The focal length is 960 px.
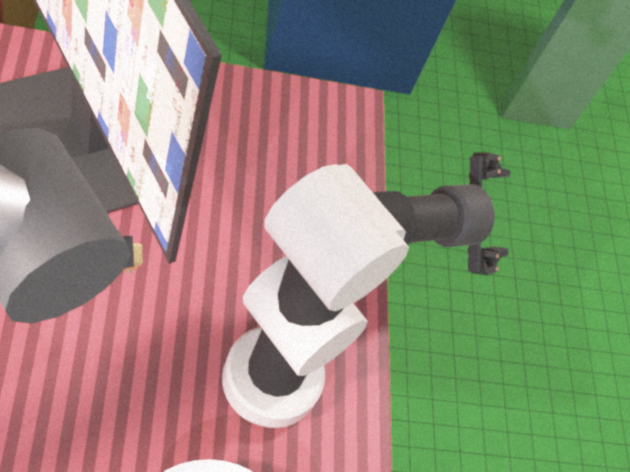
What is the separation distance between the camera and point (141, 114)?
91.5cm

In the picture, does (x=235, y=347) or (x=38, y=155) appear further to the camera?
(x=235, y=347)

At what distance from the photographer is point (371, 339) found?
1.137 m

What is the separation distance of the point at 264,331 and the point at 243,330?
174 millimetres

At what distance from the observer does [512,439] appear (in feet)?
6.816

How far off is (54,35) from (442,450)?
128.4cm

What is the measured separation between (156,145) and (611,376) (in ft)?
5.292

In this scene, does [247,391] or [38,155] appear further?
[247,391]

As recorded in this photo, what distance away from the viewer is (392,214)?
3.248 ft

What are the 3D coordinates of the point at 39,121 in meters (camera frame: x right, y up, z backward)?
(-0.335, 0.140, -1.178)

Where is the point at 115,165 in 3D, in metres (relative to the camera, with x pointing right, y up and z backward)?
(-0.241, 0.086, -1.170)

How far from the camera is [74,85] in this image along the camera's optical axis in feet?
3.696

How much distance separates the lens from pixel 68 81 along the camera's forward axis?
121.9 cm

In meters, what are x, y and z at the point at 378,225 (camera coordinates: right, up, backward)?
(0.051, 0.009, -0.782)

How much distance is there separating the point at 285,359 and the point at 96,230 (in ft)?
1.454

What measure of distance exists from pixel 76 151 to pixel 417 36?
4.454 feet

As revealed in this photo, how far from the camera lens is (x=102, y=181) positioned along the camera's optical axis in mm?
1154

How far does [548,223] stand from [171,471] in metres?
1.660

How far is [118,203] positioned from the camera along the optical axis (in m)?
1.143

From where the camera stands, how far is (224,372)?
3.449ft
